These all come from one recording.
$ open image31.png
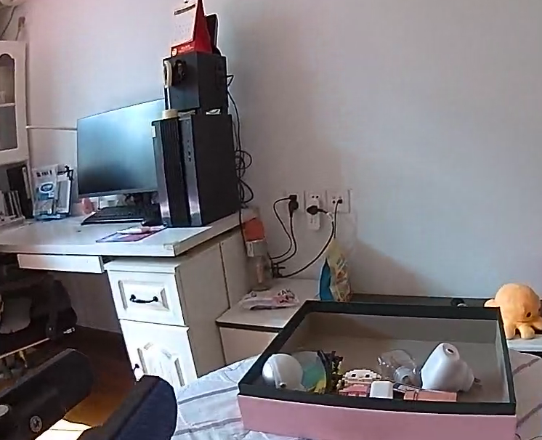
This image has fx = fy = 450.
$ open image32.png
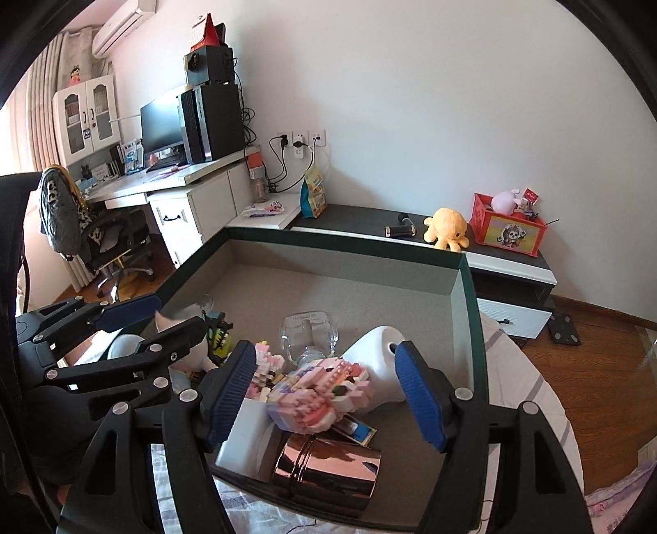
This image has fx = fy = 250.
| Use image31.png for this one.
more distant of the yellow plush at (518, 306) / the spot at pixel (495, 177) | spot at pixel (495, 177) |
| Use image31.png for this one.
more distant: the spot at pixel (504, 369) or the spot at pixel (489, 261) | spot at pixel (489, 261) |
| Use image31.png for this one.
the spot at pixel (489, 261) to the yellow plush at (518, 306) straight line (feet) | 1.0 |
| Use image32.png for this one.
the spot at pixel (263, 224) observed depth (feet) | 3.4 |
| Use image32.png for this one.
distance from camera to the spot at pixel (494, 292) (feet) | 2.8 |
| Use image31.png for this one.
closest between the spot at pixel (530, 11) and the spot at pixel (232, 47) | spot at pixel (530, 11) |
